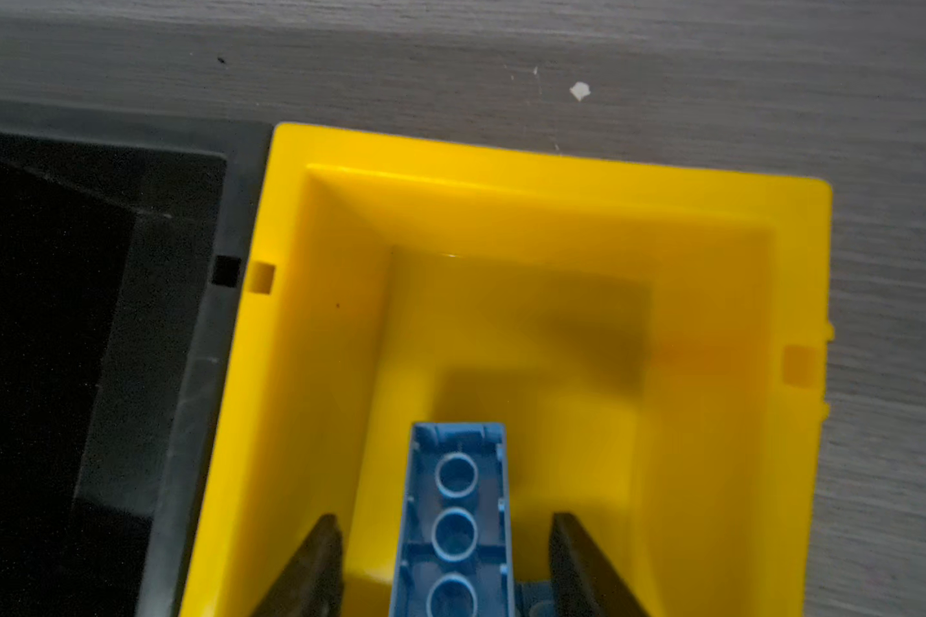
Query: Is the bright yellow plastic bin @ column 590, row 303 on the left or right of the gripper as seen in the photo?
A: left
B: right
Result: B: right
Query: With 3 centimetres more along my pointing direction, would I still be short of the bright yellow plastic bin @ column 590, row 303?
A: No
B: Yes
Result: B: Yes
Query: Homework: in the wrist camera image, how far above or below the gripper axis is the bright yellow plastic bin @ column 590, row 303 in cm? A rough figure will do.
Result: Up by 1 centimetre
